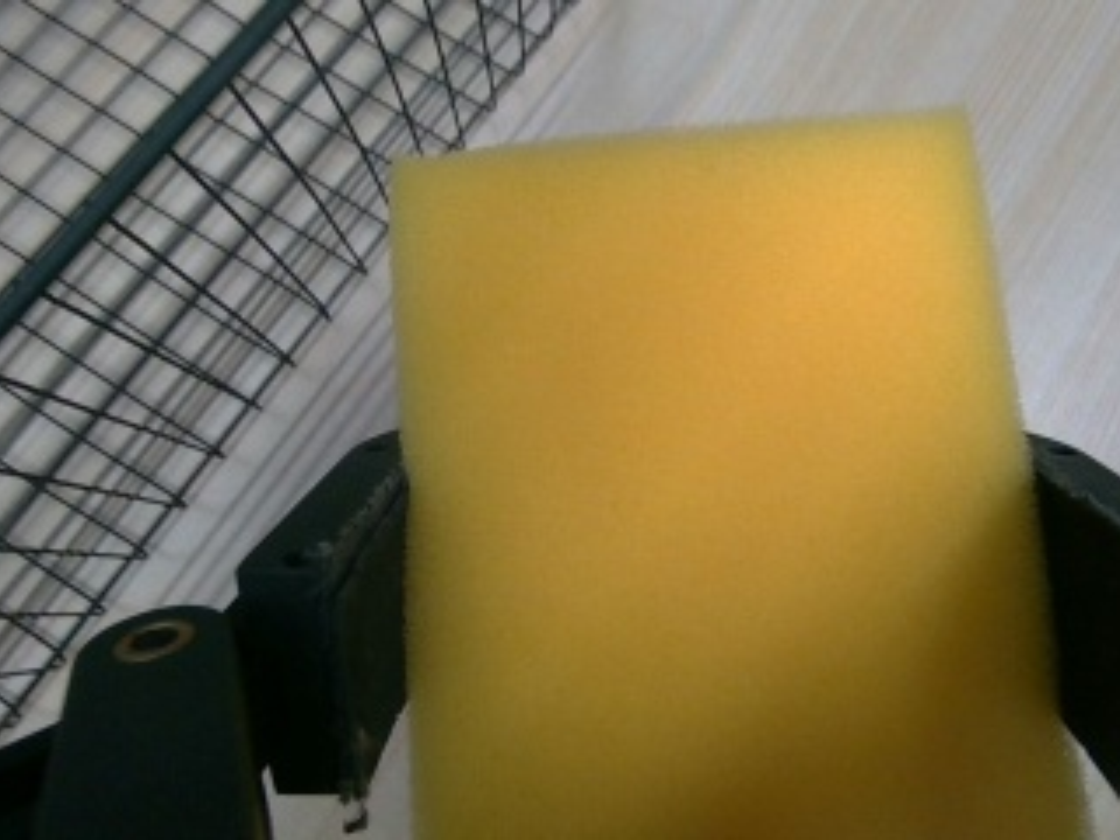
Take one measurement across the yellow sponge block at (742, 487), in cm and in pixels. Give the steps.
Real span ≈ 6.9 cm
Edge pixels: (411, 504), (1030, 474)
Apparent span = √((1030 − 411)² + (504 − 474)²) = 620 px
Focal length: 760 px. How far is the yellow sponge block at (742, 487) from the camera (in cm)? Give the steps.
Distance from the camera = focal length × real span / apparent span = 760 × 6.9 / 620 = 8.5 cm
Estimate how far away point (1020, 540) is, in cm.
8.3
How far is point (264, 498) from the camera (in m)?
0.172
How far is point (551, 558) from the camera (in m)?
0.081
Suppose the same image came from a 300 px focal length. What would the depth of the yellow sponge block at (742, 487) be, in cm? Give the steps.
Distance from the camera = focal length × real span / apparent span = 300 × 6.9 / 620 = 3.3 cm
